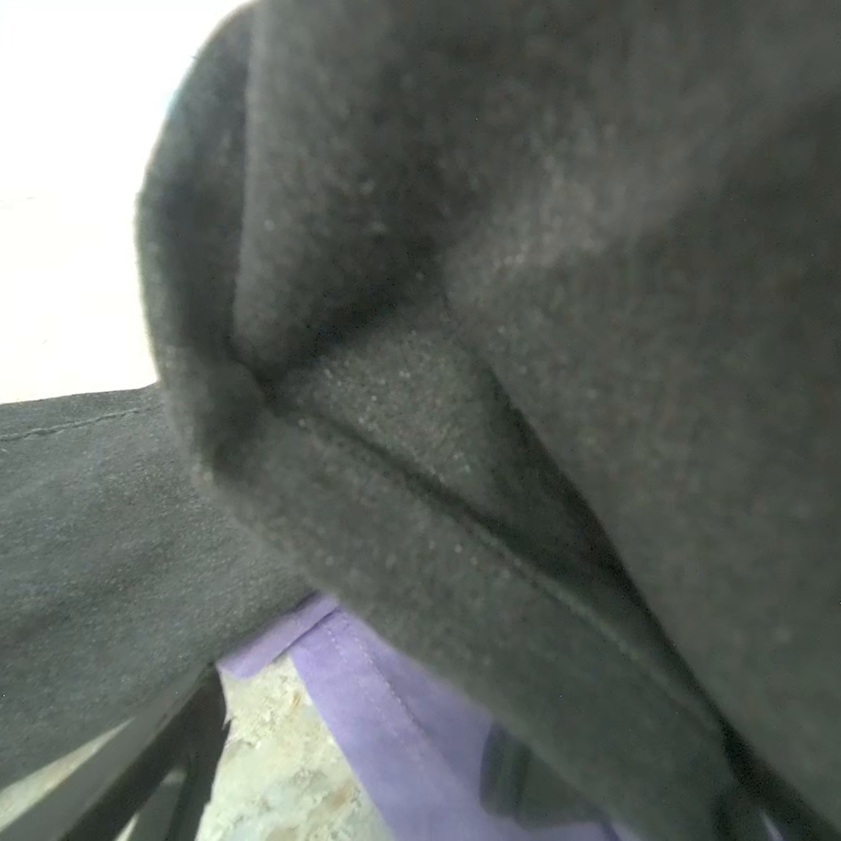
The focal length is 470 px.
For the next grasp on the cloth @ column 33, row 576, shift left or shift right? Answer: Left, as far as I can tell.
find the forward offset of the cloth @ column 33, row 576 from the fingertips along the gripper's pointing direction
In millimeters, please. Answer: It's 47 mm.
